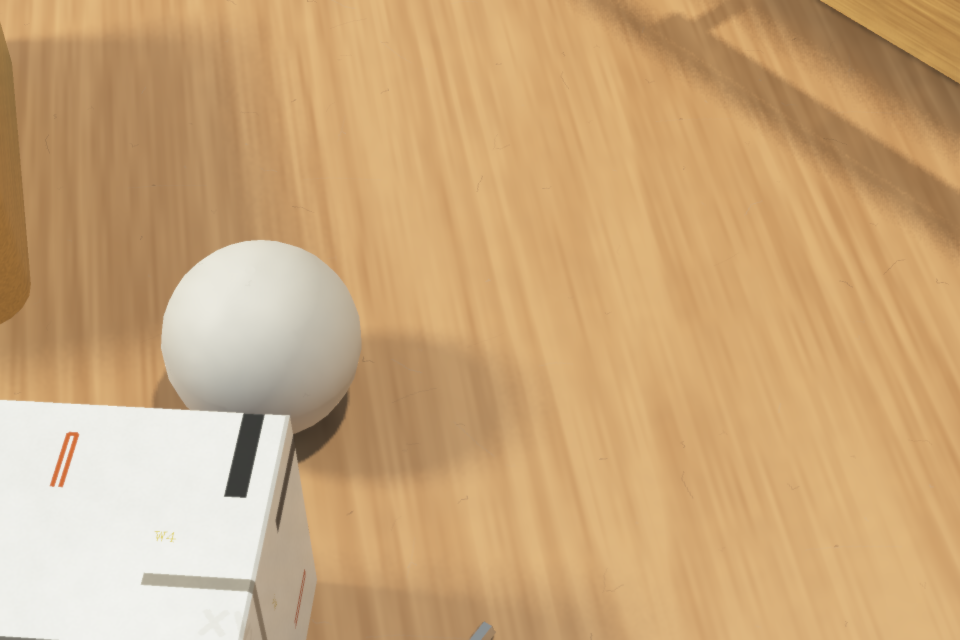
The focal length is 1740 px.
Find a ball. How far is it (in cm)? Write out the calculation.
Location: (262, 334)
Edge pixels: (166, 309), (359, 354)
Size in the image = sqrt((359 - 166)^2 + (354 - 309)^2) = 198 px
Actual size: about 5.1 cm
Depth = focal length * actual size / size in the image = 1740 * 5.1 / 198 = 44.8 cm
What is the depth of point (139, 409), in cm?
39.7
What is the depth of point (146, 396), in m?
0.49
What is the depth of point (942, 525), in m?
0.45
